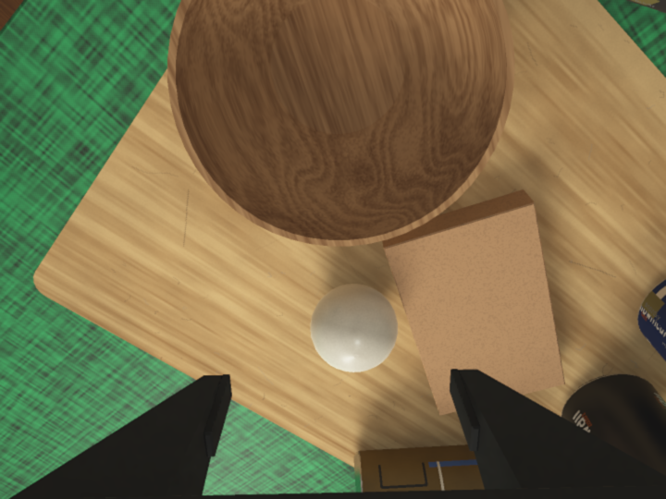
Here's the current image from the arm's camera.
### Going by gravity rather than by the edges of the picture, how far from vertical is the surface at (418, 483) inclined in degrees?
21

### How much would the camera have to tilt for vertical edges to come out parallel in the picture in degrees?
61

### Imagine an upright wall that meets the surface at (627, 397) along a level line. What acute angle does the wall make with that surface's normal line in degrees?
90

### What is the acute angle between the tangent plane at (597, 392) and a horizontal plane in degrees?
90

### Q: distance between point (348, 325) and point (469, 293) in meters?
0.084

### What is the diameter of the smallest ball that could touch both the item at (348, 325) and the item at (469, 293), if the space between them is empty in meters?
0.007

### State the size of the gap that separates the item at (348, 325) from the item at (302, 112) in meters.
0.060

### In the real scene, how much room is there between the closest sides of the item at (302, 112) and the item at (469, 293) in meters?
0.042

